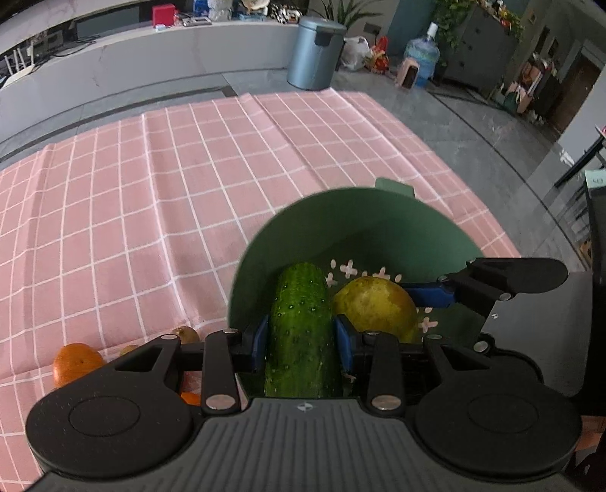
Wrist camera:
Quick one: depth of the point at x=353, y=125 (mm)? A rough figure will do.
417 millimeters

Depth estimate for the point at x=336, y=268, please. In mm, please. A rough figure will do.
236 millimeters

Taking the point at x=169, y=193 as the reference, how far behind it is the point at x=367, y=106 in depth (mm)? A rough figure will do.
202 millimeters

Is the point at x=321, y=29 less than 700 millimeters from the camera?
No

